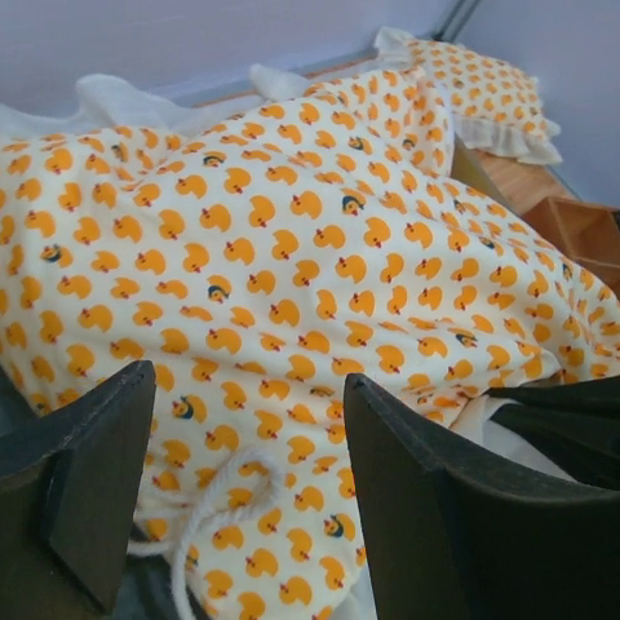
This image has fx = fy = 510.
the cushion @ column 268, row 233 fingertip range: 0.133 meters
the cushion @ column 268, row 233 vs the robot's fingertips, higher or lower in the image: higher
